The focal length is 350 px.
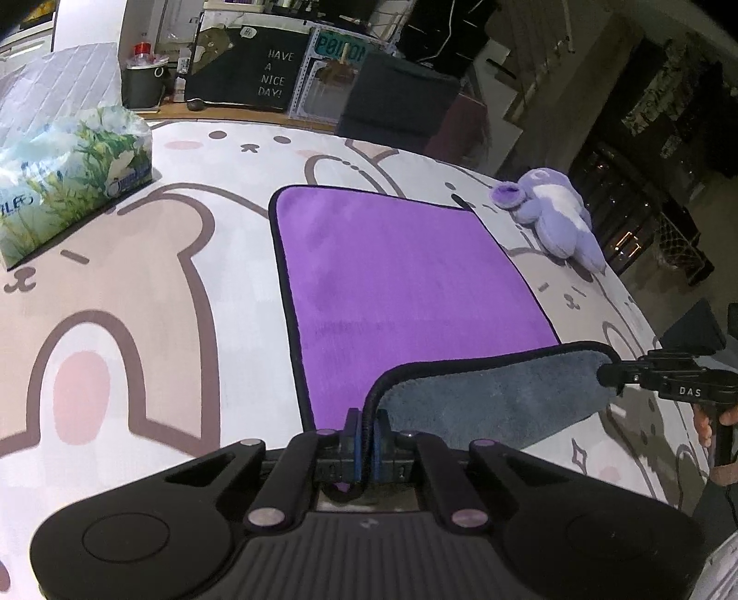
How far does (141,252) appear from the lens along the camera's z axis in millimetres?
221

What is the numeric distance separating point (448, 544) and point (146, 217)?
312 mm

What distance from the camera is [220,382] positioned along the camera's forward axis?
0.628 ft

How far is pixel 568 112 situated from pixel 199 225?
10.611 feet

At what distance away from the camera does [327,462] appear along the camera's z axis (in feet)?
0.319

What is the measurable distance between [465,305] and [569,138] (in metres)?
3.011

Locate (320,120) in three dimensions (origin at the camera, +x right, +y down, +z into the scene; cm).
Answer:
(-27.3, -124.8, 169.5)

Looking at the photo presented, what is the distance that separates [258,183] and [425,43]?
177.9 cm

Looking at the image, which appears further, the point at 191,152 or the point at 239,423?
the point at 191,152

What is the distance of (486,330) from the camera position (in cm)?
30.2

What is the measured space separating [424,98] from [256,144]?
0.882m

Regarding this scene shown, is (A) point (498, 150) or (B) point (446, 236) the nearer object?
(B) point (446, 236)

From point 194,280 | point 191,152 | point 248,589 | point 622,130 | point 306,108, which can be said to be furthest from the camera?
point 622,130

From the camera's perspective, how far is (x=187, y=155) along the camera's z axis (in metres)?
0.312

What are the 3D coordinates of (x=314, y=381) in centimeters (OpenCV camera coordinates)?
(-3.3, 2.7, 21.0)

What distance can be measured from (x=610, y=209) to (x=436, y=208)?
279.3cm

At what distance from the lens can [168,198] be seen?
26.3cm

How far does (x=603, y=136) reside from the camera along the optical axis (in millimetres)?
2057

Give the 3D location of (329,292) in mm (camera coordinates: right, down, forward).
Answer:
(-29, -34, 257)

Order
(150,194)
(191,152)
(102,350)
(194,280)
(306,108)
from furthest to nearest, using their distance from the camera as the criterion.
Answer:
(306,108) → (191,152) → (150,194) → (194,280) → (102,350)

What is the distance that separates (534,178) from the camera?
1.689 ft

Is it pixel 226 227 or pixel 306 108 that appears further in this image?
pixel 306 108

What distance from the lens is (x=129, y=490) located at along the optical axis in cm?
5.9
